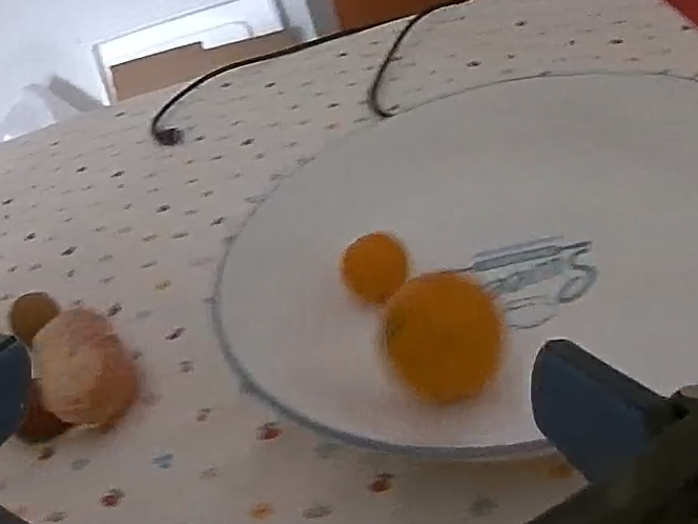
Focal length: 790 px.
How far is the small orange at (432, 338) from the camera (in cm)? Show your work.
Real size ≈ 3.5 cm
Edge pixels: (384, 338), (503, 338)
Size in pixels = 503 - 384 = 119 px
Distance = focal length × real size / size in pixels = 790 × 3.5 / 119 = 23.2 cm
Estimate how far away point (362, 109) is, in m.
0.46
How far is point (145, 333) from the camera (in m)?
0.32
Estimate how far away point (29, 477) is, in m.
0.26
